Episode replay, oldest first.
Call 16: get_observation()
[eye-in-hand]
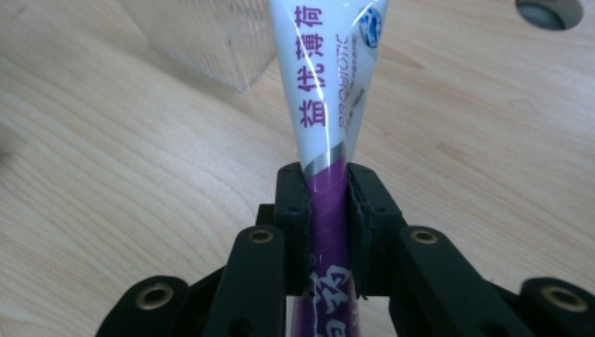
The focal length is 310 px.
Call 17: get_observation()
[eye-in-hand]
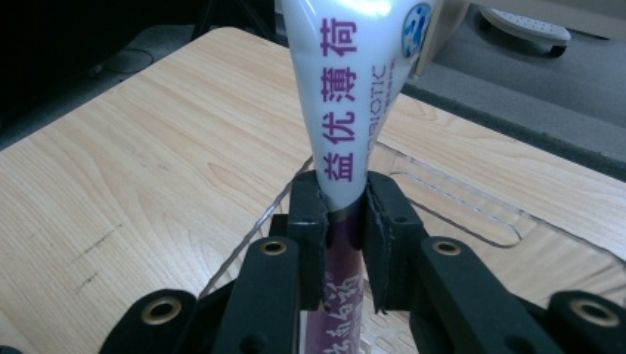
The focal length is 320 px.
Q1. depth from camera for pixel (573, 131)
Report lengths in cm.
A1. about 115.3 cm

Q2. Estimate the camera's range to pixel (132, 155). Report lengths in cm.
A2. about 27.9 cm

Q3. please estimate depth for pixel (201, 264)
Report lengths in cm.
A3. about 21.8 cm

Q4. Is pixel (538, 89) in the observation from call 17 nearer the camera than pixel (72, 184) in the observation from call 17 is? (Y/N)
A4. N

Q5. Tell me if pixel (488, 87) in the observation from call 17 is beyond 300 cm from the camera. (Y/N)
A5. N

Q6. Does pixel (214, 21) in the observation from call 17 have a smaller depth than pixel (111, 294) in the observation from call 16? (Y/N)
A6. N

